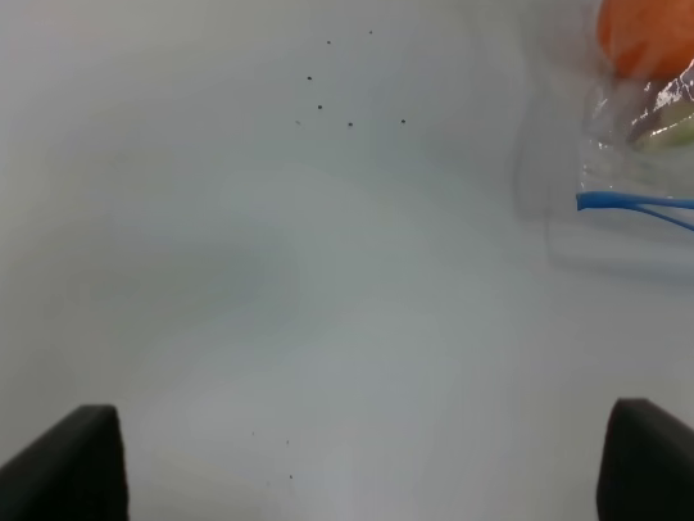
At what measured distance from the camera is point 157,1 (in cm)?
55.5

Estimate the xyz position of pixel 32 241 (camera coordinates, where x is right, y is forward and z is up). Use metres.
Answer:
(-0.183, 0.453, 0.011)

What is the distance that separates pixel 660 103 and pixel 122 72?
1.159 feet

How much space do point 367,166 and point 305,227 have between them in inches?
2.38

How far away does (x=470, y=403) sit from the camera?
1.294 feet

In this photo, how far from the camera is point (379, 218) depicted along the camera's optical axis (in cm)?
46.8

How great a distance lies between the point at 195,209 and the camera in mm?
467

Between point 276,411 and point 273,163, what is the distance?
0.17 m

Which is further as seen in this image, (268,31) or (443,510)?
(268,31)

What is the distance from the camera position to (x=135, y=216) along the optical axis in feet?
1.52

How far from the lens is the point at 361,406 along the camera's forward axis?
393 mm

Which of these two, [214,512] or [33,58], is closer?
[214,512]

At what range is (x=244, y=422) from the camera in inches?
15.28

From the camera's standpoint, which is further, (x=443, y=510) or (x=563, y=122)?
(x=563, y=122)

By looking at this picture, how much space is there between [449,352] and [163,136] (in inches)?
8.93

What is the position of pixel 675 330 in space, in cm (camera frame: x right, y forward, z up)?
(17.5, 42.3, -3.7)

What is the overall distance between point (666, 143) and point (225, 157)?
28.1 cm

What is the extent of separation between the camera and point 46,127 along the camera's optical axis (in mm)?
494

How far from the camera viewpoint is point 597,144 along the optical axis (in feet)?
1.67

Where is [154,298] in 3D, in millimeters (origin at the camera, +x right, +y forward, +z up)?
(-107, 433, -21)

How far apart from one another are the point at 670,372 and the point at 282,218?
0.23m
